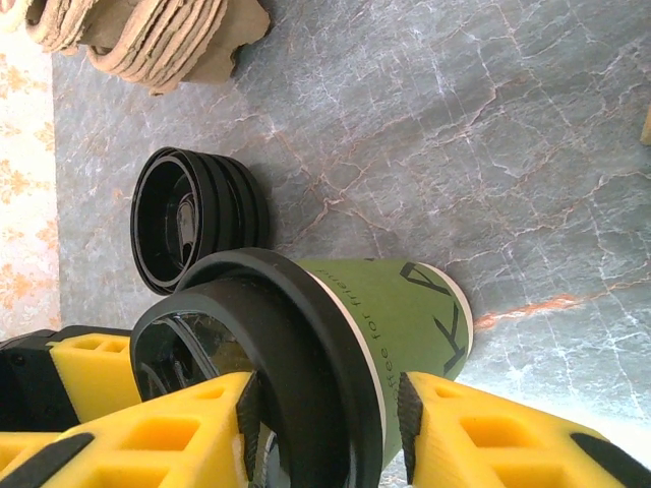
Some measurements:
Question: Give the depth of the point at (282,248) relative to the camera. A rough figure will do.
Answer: 259 mm

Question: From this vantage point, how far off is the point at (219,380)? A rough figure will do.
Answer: 84 mm

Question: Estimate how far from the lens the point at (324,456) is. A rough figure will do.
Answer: 83 mm

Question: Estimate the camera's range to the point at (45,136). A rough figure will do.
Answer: 571 mm

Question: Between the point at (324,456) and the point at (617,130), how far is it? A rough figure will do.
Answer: 155 mm

